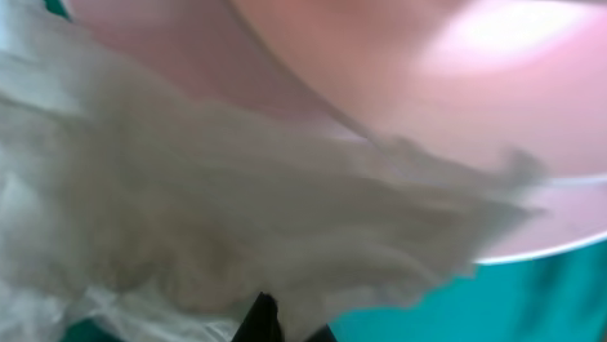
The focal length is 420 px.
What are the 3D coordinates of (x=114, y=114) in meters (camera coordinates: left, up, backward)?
(0.047, 0.014, -0.101)

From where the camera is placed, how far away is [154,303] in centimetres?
10.8

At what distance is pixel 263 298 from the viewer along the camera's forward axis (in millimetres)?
87

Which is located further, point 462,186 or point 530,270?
point 530,270

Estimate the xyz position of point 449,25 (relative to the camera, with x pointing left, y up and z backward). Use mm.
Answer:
(-34, 34, -99)

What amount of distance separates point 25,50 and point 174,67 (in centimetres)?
3.4

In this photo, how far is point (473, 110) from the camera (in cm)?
10.3

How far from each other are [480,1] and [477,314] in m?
0.094

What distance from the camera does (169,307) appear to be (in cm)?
10.8

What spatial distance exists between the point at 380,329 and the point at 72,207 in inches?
3.84

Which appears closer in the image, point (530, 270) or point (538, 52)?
point (538, 52)

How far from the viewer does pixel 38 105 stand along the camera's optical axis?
3.85 inches

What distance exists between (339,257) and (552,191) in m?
0.055

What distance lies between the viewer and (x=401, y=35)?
0.100m

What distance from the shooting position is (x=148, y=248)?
0.347 ft

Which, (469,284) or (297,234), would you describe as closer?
(297,234)

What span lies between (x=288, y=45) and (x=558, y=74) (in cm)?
6.4

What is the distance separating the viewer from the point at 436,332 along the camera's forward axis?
137 millimetres

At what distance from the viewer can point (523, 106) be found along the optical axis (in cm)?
10.3

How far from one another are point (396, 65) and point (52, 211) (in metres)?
0.093

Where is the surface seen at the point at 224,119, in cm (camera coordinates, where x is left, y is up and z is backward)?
(2.0, 1.3, -10.3)
